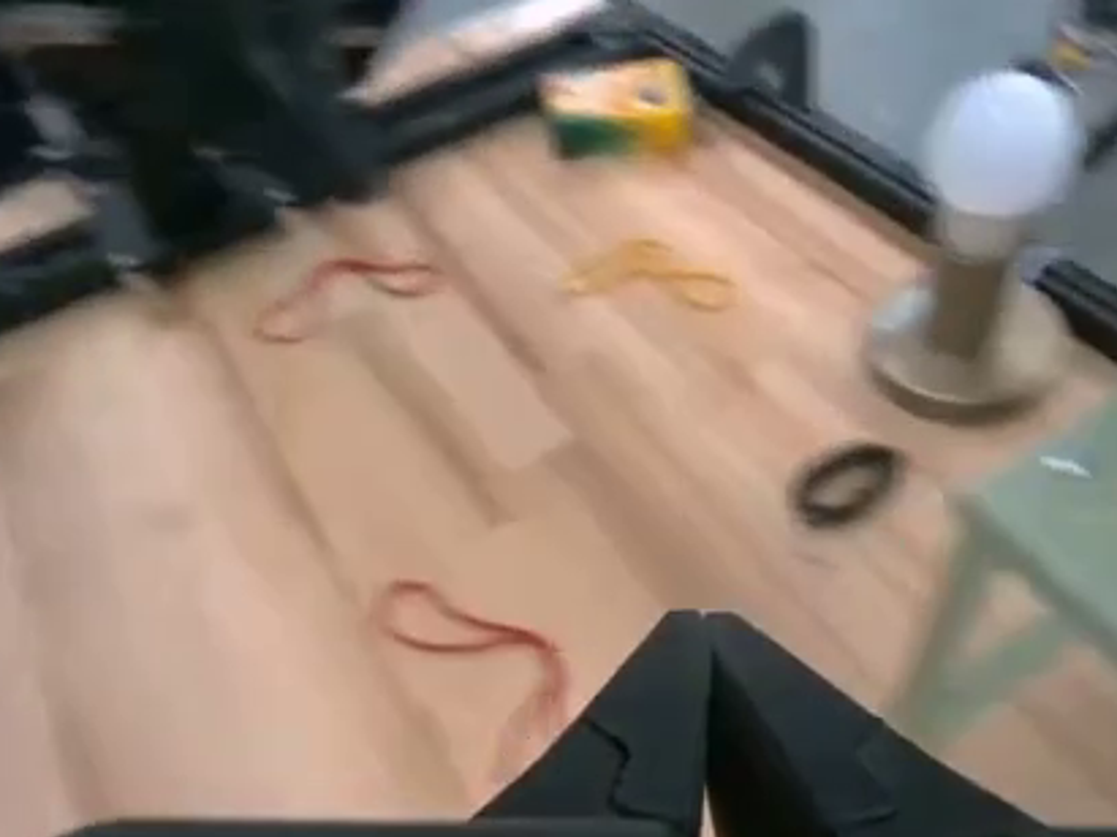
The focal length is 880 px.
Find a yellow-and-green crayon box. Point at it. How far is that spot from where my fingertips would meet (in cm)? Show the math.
Where the fingertips would meet: pixel (716, 643), depth ≈ 10.9 cm
Yellow-and-green crayon box: pixel (618, 110), depth ≈ 61.1 cm
Forward = object depth − fingertip depth = 61.1 − 10.9 = 50.2 cm
Right of the fingertips ≈ -1.9 cm
Down from the fingertips ≈ -28.7 cm
Total distance = √(forward² + right² + down²) = √(50.2² + (-1.9)² + (-28.7)²) = 57.9 cm
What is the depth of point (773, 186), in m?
0.585
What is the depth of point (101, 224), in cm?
59.3
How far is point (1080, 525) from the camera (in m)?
0.219
